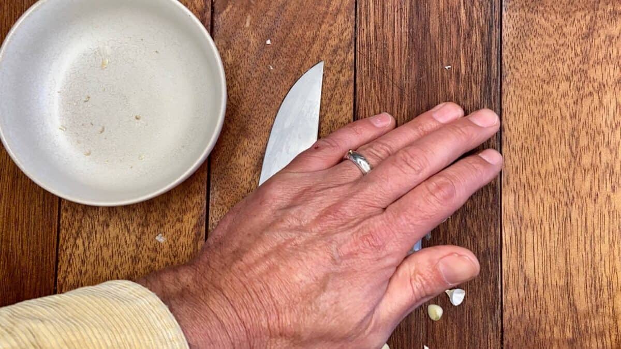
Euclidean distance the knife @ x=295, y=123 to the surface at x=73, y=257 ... 165 mm
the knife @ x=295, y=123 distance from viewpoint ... 439 mm
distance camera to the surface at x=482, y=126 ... 410 mm
